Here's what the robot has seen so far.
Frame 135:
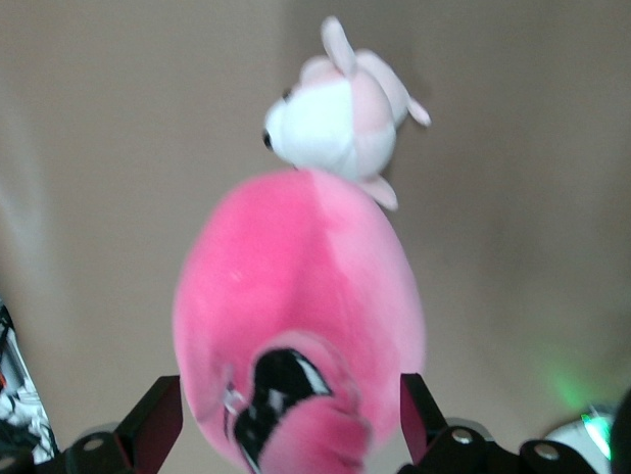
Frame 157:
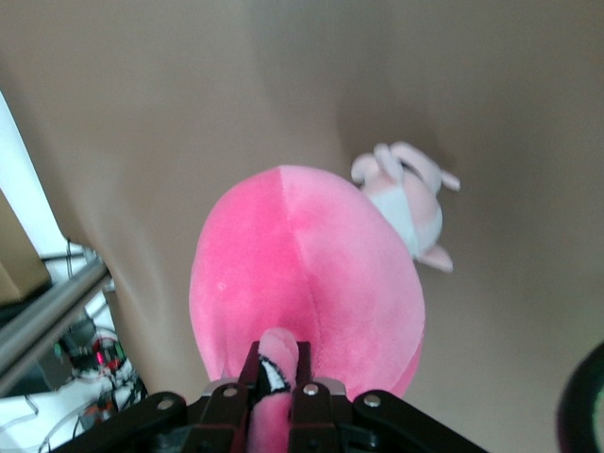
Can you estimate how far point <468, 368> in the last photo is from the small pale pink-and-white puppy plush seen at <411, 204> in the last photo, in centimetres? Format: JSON {"estimate_cm": 43.6}
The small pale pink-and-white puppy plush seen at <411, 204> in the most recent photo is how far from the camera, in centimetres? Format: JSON {"estimate_cm": 38.7}
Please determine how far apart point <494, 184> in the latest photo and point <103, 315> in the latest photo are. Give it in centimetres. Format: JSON {"estimate_cm": 68.2}
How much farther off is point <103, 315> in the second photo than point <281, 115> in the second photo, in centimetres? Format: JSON {"estimate_cm": 14.7}
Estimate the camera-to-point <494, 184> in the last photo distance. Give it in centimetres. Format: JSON {"estimate_cm": 52.8}
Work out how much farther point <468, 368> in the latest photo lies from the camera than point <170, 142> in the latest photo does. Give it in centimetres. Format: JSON {"estimate_cm": 14.3}
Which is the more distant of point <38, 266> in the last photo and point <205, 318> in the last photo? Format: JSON {"estimate": "point <38, 266> in the last photo"}
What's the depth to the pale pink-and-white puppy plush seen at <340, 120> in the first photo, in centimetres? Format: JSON {"estimate_cm": 31.2}
